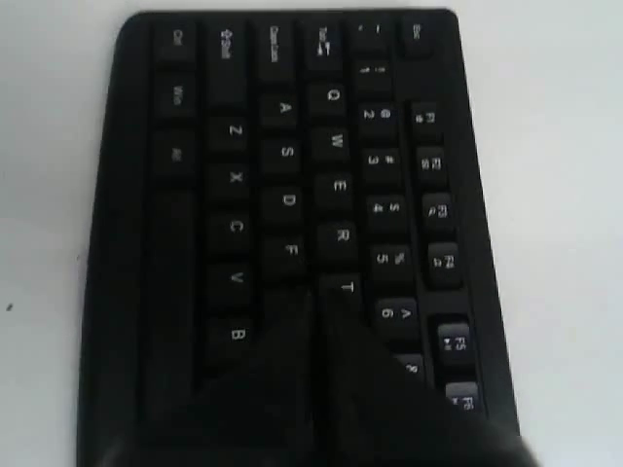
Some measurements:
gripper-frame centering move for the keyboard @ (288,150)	9mm to the left and 34mm up
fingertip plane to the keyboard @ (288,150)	74mm
